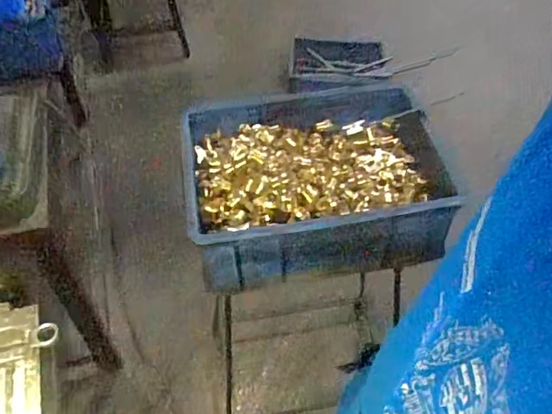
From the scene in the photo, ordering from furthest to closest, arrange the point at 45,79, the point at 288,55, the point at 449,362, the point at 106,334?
the point at 106,334 → the point at 45,79 → the point at 288,55 → the point at 449,362

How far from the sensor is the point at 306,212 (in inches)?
30.65

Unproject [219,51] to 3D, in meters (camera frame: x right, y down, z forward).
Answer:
(-0.087, -0.240, 0.837)

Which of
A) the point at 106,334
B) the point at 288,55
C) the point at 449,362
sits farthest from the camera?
the point at 106,334

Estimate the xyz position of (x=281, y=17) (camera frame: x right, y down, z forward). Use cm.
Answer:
(0.9, -28.6, 81.5)

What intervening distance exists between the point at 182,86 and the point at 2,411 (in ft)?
1.771

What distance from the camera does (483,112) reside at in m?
0.864

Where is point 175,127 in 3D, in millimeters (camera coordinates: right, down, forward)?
(-182, -143, 973)

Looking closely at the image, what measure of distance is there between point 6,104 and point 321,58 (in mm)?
635

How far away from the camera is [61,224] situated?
1.061m

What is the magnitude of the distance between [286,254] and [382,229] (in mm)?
148

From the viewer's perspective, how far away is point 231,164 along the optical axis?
0.837 metres

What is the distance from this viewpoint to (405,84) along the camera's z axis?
92.4cm

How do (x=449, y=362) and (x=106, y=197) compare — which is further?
(x=106, y=197)

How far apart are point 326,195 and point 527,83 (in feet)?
1.248

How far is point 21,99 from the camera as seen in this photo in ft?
3.561

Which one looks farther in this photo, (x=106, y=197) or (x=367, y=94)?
(x=106, y=197)

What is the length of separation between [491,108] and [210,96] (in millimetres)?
467

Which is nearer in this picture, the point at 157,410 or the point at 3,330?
the point at 3,330

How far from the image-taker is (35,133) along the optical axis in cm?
111.2

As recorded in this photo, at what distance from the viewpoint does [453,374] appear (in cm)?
29.8

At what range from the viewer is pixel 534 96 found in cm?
84.1

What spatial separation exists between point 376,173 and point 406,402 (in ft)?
1.902
